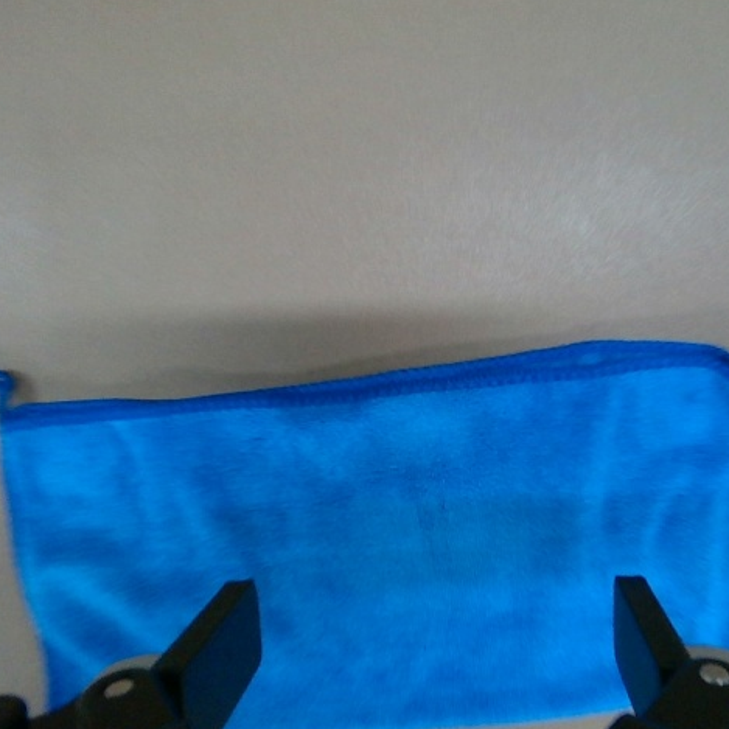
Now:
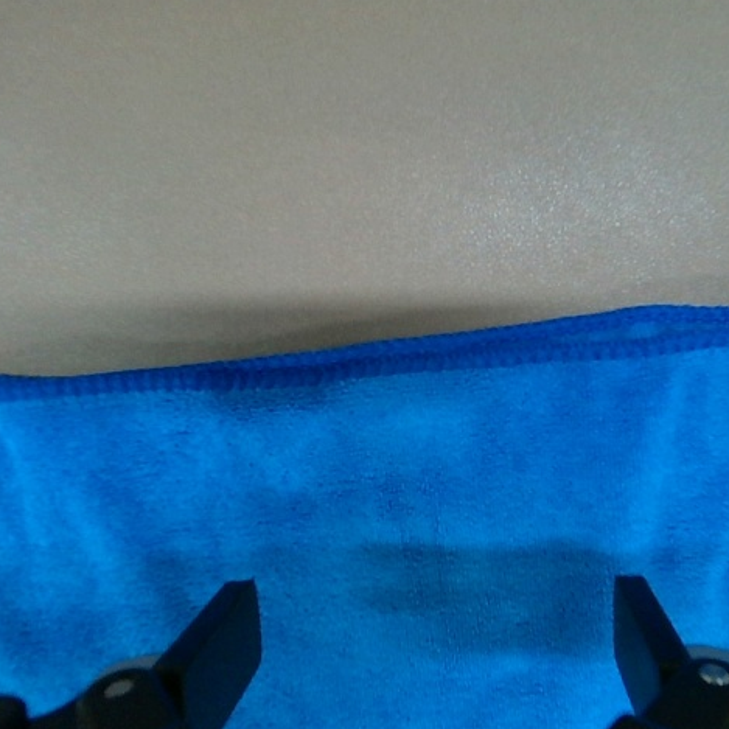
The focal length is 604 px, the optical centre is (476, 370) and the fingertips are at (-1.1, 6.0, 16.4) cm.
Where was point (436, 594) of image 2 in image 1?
[444, 554]
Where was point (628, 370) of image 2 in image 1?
[579, 388]
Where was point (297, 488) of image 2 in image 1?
[341, 478]
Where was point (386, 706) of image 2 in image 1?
[408, 639]
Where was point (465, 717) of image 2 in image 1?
[467, 645]
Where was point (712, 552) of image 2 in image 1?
[645, 519]
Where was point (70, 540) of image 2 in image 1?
[177, 518]
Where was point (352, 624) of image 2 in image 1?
[382, 577]
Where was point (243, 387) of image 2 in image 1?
[302, 405]
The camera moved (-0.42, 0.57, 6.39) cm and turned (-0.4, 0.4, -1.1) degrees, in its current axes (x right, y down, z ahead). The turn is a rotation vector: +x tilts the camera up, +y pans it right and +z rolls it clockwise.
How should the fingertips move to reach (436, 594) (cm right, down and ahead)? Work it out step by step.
Same point in image 1: (444, 554)
Lens distortion: small
With the camera's turn undone = (444, 554) rotated by (0.4, -0.4, 1.1) degrees = (436, 549)
Disparity in y = 549 - 594 = -45 px
Pixels from centre = 549 - 370 = 179 px
Depth = (focal length × move down - pixels from centre × move ahead) / disparity = (604 × 0.57 - 179 × 6.39) / (-45) = (344.28 - 1143.81) / (-45) = -799.53 / (-45) = 17.8 cm
Right of the camera = (x - centre x) × depth / focal length = (436 - 476) × 17.8 / 604 = -1.2 cm
Down from the camera = (y - centre y) × depth / focal length = (594 - 370) × 17.8 / 604 = 6.6 cm
From the fingertips = (right, down, depth) - fingertips = (-1.2, 6.6, 17.8) - (-1.1, 6.0, 16.4) = (-0.1, 0.6, 1.4) cm
Is that point where the fingertips would close? maybe
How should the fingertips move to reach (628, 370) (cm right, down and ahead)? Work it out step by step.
Same point in image 1: (579, 388)
Lens distortion: small
With the camera's turn undone = (579, 388) rotated by (0.4, -0.4, 1.1) degrees = (574, 386)
Disparity in x = 574 - 628 = -54 px
Pixels from centre = 574 - 476 = 98 px
Depth = (focal length × move right - pixels from centre × move ahead) / disparity = (604 × (-0.42) - 98 × 6.39) / (-54) = (-253.68 - 626.22) / (-54) = -879.9 / (-54) = 16.3 cm
Right of the camera = (x - centre x) × depth / focal length = (628 - 476) × 16.3 / 604 = 4.1 cm
Down from the camera = (y - centre y) × depth / focal length = (370 - 370) × 16.3 / 604 = 0.0 cm
From the fingertips = (right, down, depth) - fingertips = (4.1, 0.0, 16.3) - (-1.1, 6.0, 16.4) = (5.2, -6.0, -0.1) cm
Is that point where the fingertips would close? no
